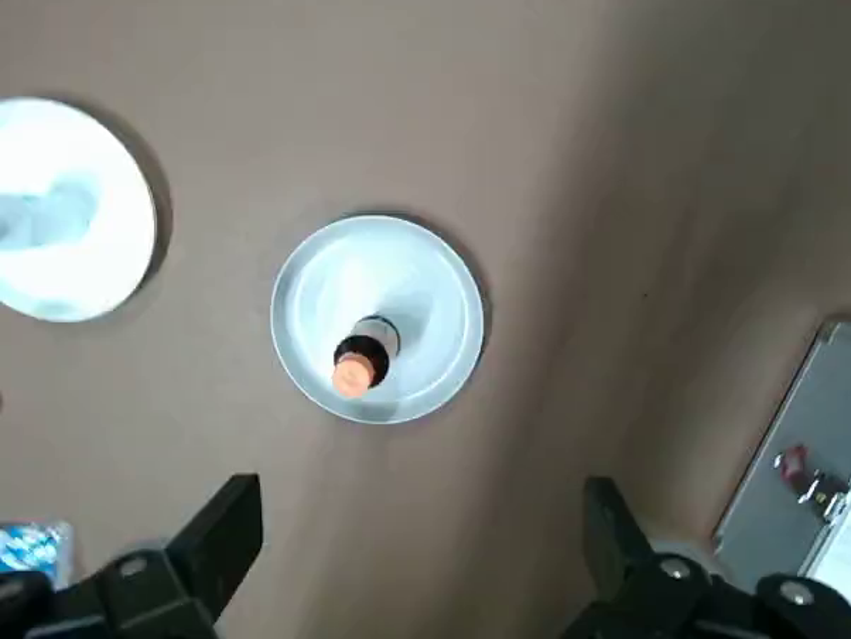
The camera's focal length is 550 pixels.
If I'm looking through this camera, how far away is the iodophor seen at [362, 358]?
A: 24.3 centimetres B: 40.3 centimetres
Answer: B: 40.3 centimetres
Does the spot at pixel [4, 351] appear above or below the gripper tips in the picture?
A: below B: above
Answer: B: above
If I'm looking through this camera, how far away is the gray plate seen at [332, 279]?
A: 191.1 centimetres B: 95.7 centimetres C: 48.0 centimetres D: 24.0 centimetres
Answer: C: 48.0 centimetres
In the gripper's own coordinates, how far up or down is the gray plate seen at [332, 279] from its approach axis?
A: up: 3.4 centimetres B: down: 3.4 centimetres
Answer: A: up: 3.4 centimetres
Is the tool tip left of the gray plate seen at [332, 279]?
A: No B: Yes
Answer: A: No
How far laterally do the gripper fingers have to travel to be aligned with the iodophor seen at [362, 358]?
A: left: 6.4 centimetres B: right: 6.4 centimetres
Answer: A: left: 6.4 centimetres
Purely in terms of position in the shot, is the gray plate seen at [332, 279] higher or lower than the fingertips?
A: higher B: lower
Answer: A: higher
